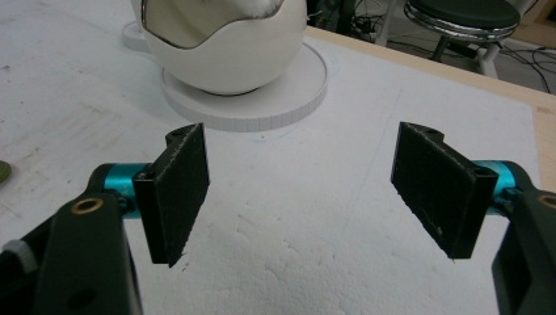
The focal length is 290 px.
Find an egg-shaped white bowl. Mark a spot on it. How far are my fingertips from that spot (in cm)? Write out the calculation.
Where the fingertips would meet: pixel (300, 173), depth: about 11.2 cm
Egg-shaped white bowl: pixel (240, 58), depth: about 20.3 cm
Ahead = object depth - fingertip depth = 20.3 - 11.2 = 9.1 cm
Right of the fingertips: about -3.5 cm
Down from the fingertips: about -7.7 cm
Total distance = sqrt(ahead^2 + right^2 + down^2) = sqrt(9.1^2 + (-3.5)^2 + (-7.7)^2) = 12.4 cm
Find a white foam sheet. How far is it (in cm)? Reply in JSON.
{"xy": [310, 244], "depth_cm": 17.9}
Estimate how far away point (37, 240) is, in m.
0.07
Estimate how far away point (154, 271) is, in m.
0.16
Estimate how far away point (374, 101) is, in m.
0.28
